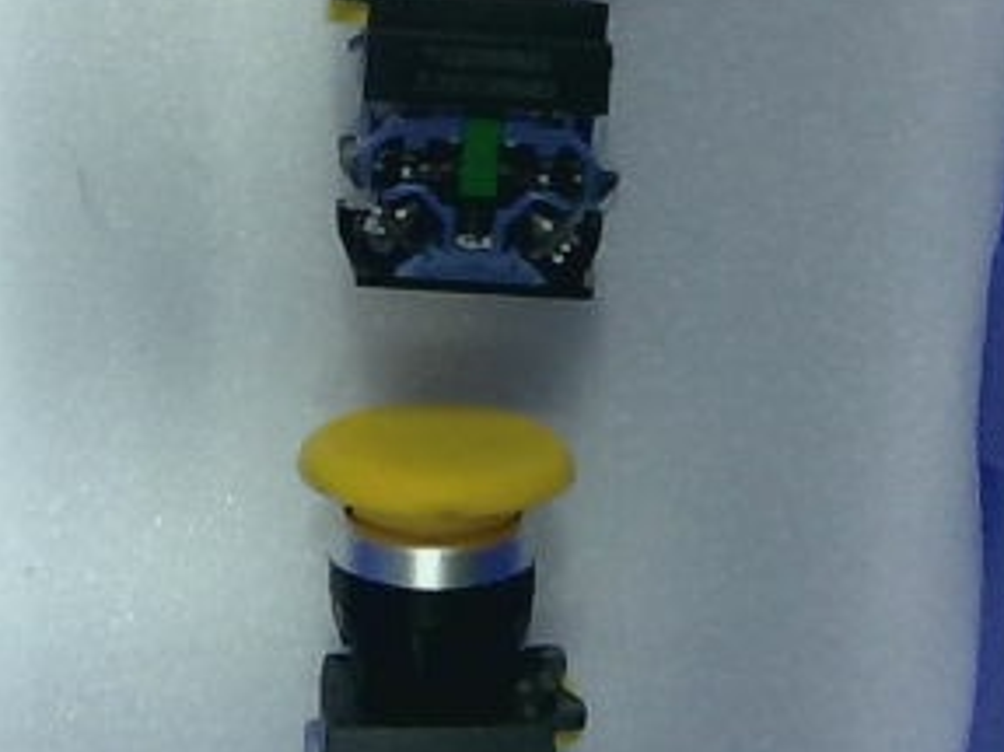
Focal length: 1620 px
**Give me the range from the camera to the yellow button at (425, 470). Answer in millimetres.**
220mm

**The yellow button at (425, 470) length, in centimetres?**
3.7cm

